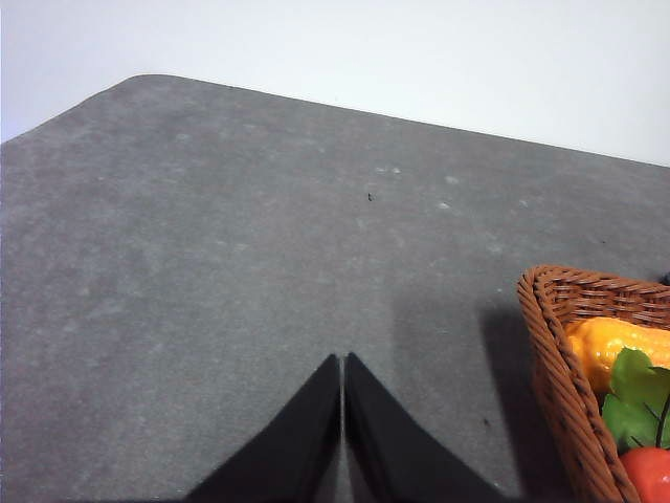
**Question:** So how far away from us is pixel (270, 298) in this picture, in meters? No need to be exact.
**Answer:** Roughly 0.33 m.

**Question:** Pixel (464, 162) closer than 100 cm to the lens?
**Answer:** Yes.

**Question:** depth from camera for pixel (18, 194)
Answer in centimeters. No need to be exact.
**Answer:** Roughly 38 cm.

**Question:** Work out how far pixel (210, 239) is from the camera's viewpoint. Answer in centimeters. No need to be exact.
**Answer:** Roughly 37 cm.

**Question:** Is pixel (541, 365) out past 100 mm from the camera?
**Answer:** Yes.

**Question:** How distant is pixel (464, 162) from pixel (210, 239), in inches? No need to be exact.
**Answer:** Roughly 14 in.

